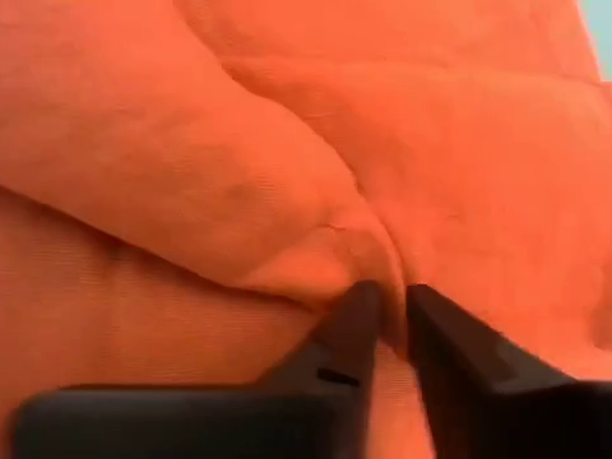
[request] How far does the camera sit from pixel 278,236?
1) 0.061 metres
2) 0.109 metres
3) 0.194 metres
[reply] 2
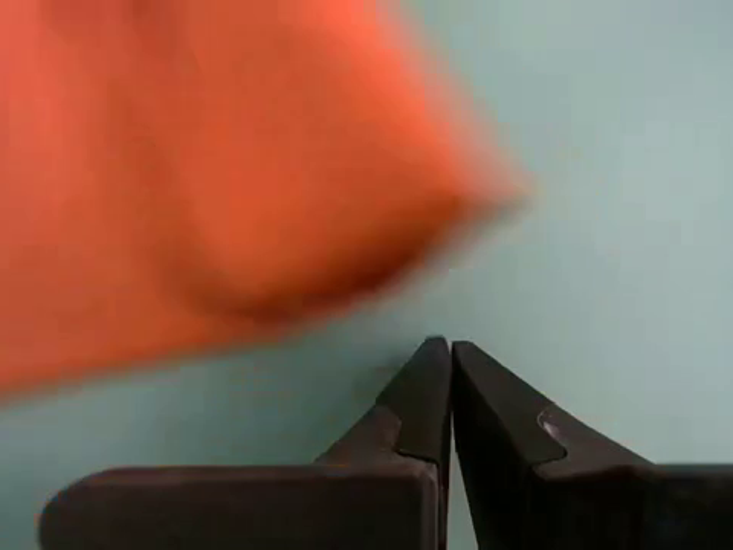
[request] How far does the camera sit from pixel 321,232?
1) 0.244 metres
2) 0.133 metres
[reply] 2
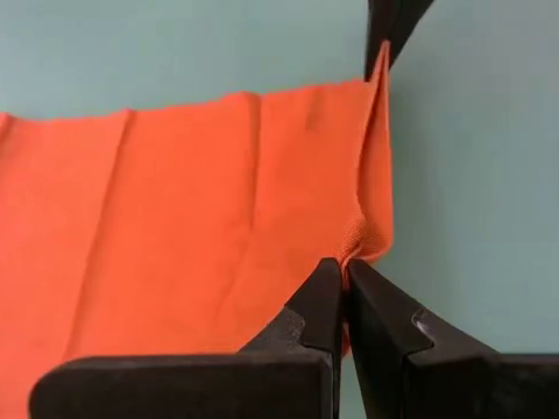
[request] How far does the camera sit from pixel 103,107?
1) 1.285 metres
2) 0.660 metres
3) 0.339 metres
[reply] 3
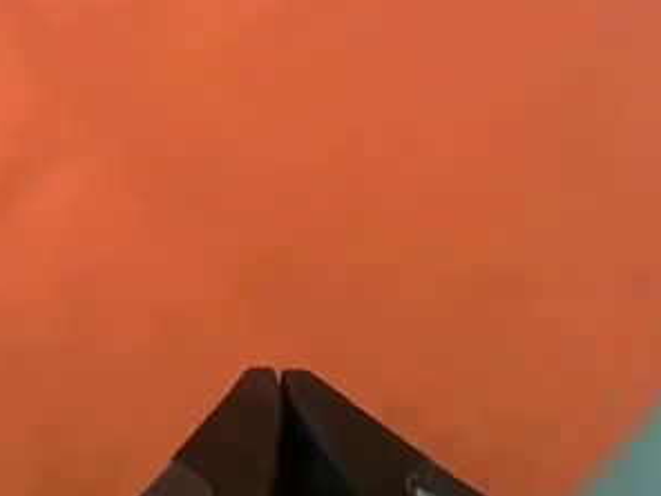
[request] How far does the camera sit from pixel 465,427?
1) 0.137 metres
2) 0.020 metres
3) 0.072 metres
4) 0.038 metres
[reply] 1
